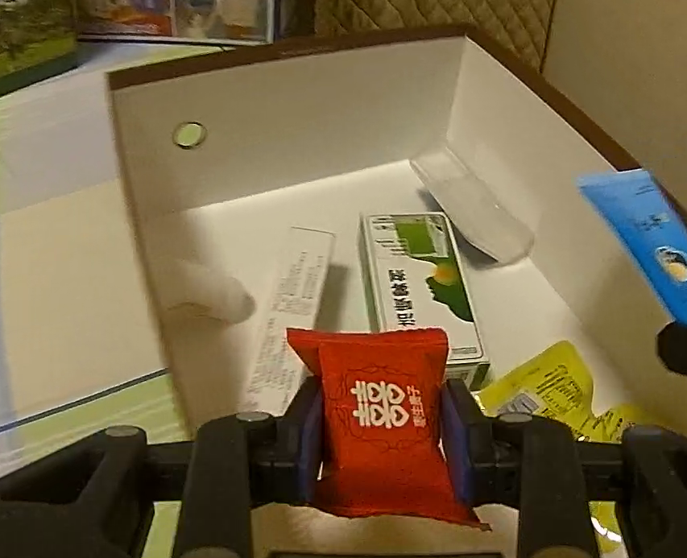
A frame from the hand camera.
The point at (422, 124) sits 43.6 cm from the camera.
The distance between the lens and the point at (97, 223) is 39.6 cm.
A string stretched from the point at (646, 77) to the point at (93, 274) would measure 73.9 cm.
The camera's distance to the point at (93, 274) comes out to 36.7 cm.
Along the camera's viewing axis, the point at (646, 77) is 72.9 cm out.
